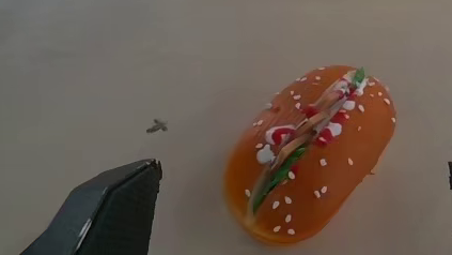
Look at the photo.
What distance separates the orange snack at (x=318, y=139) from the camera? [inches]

5.4 in

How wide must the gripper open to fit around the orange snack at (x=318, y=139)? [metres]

0.043 m

